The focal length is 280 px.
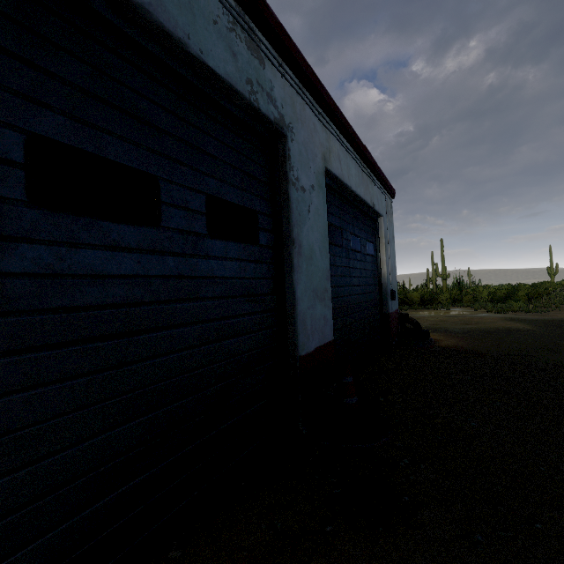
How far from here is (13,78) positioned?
1259mm

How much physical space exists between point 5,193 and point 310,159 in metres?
2.99

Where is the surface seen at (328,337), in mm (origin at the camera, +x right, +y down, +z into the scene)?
(601, 727, 3664)

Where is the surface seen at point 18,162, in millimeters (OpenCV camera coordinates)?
(-1175, -532, 1256)

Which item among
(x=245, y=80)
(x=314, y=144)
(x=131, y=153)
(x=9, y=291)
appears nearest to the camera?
(x=9, y=291)

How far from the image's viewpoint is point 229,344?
2340 mm

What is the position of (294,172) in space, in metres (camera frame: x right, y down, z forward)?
(0.14, -1.22, 3.13)

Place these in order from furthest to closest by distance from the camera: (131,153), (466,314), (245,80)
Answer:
(466,314)
(245,80)
(131,153)

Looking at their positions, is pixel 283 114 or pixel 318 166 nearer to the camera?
pixel 283 114

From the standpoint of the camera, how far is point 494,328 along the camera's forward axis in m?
10.4

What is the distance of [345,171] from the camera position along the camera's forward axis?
4.66 m

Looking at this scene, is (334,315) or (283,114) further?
(334,315)

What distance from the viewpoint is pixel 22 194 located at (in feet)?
4.14

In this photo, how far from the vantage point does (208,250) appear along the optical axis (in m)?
2.20

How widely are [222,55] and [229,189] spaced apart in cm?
101

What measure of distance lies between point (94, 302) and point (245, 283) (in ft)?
4.13

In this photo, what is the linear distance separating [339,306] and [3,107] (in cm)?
412

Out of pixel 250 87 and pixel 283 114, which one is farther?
pixel 283 114

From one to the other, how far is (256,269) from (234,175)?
87cm

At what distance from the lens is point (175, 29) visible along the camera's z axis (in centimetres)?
183

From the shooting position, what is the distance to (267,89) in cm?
274

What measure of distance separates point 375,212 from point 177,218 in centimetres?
553

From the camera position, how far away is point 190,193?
6.82 feet
